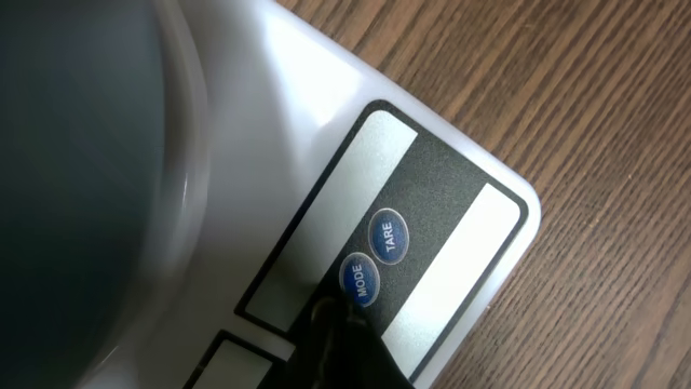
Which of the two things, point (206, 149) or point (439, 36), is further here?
point (439, 36)

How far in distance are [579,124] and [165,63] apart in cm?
12.3

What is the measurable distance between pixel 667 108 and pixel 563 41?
0.041 m

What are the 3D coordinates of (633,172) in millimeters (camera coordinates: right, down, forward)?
(94, -7, 113)

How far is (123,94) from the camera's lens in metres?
0.085

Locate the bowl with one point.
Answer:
(75,162)

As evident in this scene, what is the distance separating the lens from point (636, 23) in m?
0.109

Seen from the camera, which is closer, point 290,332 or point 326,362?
point 326,362

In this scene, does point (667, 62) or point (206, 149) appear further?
point (667, 62)

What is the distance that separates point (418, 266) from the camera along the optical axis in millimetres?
98

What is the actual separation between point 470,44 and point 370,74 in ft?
0.135

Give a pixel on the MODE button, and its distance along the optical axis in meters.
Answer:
(362, 282), 0.097 meters

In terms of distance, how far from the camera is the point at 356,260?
3.76 inches

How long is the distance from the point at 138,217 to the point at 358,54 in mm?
78

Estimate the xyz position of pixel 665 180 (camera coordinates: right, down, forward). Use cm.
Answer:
(10.5, -0.5, 11.4)

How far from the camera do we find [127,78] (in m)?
0.085

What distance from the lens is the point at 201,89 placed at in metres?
0.088

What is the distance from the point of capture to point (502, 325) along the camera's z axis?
0.117 meters

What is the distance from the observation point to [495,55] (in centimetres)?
11.0
